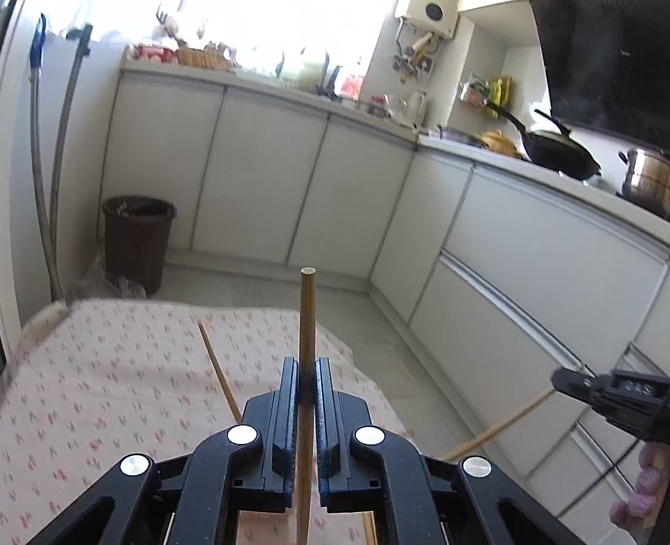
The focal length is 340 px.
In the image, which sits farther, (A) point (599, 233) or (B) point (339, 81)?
(B) point (339, 81)

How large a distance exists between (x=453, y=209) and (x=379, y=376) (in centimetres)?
62.0

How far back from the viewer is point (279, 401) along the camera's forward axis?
0.095 metres

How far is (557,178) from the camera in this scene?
0.731 metres

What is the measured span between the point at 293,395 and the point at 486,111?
190.6 centimetres

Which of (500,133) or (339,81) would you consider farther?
(339,81)

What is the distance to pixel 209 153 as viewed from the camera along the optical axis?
114.1 centimetres

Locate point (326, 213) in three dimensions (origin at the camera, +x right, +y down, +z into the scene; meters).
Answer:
(-0.035, -0.241, 1.398)

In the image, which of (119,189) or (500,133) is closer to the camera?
(119,189)

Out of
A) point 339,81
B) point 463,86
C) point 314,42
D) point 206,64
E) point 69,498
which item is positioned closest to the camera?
point 69,498

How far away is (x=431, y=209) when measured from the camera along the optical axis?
4.093 feet

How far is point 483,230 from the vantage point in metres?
0.996

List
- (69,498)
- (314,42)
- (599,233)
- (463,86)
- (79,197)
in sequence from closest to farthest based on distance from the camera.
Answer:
1. (69,498)
2. (599,233)
3. (79,197)
4. (314,42)
5. (463,86)

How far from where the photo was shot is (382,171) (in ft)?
4.544

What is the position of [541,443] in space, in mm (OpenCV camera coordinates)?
(524, 415, 665)

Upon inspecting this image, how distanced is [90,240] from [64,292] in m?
0.279

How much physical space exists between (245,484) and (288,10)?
2.070 metres

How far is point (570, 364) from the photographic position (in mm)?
653

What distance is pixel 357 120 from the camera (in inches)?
49.32

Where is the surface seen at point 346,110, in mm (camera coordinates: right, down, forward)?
(53, -622, 1221)

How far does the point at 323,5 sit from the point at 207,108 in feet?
3.606

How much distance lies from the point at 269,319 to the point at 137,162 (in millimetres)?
853

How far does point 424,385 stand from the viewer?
43.78 inches
